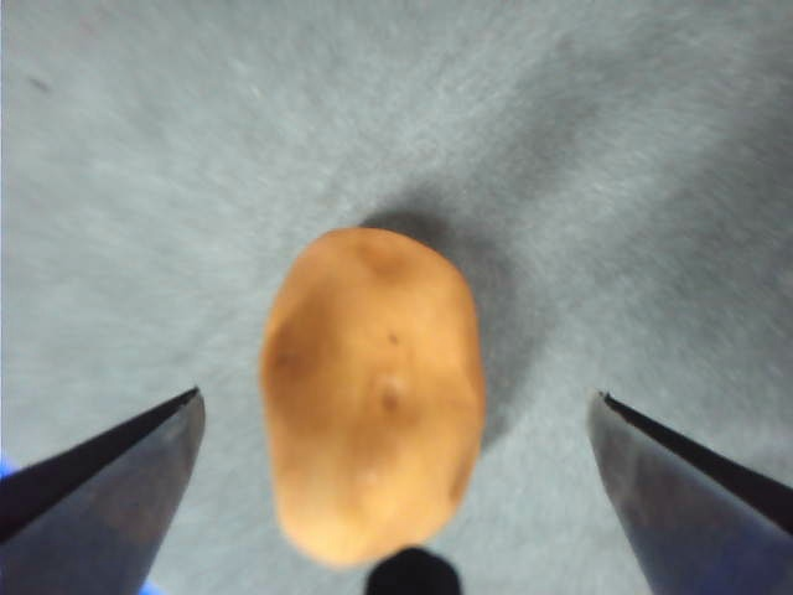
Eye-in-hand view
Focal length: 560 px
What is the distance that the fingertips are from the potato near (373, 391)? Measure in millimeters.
approximately 8 mm
